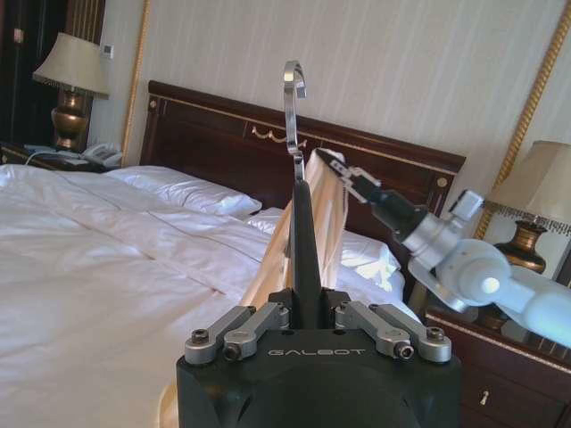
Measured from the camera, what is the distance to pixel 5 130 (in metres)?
3.08

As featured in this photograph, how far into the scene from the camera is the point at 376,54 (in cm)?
182.7

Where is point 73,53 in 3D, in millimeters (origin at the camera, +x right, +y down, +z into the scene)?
(-1340, -1040, 2180)

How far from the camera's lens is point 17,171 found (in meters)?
1.49

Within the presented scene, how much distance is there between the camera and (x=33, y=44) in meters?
3.04

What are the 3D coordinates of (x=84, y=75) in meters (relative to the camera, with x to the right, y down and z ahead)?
(-1.294, -0.915, 2.217)

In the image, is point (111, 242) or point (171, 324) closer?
point (171, 324)

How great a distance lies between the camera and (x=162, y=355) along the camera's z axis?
2.310 feet

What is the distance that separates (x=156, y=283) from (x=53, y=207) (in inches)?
26.43

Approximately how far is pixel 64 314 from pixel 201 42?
6.440ft

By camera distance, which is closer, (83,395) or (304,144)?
(83,395)

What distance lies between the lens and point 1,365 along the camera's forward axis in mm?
580

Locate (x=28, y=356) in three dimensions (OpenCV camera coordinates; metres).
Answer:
(-0.455, 0.242, 0.613)

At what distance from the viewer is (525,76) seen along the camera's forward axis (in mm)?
1611

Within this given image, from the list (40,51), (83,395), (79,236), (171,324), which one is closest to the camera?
(83,395)

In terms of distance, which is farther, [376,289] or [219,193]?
[219,193]

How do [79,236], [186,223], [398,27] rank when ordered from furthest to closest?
[398,27], [186,223], [79,236]

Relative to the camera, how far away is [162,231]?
47.41 inches

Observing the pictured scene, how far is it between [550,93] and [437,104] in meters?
0.47

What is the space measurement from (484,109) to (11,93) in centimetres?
364.8

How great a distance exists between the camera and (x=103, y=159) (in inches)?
89.48

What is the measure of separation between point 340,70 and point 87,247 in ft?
4.99

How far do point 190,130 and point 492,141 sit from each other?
1.71 m
